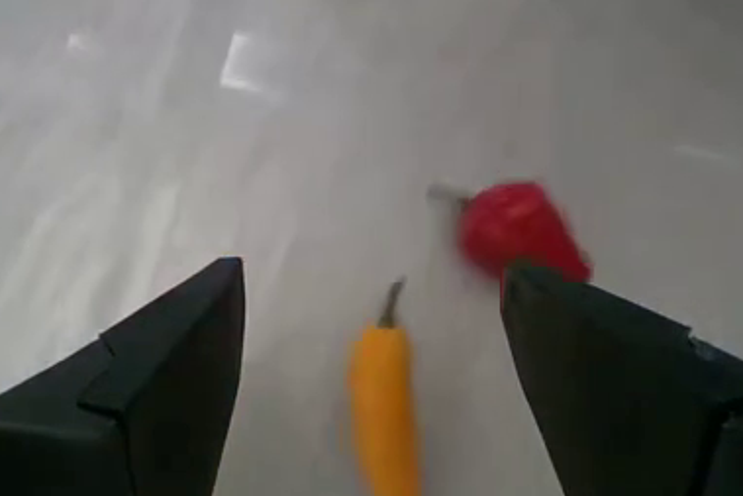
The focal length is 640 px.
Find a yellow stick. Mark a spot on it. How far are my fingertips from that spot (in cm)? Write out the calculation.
Where the fingertips would meet: at (376, 298), depth ≈ 11.0 cm
Yellow stick: at (385, 420), depth ≈ 15.9 cm
Forward = object depth − fingertip depth = 15.9 − 11.0 = 4.9 cm
Right of the fingertips ≈ 0.7 cm
Down from the fingertips ≈ 4.0 cm
Total distance = √(forward² + right² + down²) = √(4.9² + 0.7² + 4.0²) = 6.4 cm
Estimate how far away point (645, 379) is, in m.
0.068
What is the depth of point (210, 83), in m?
0.199
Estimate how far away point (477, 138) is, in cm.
20.3
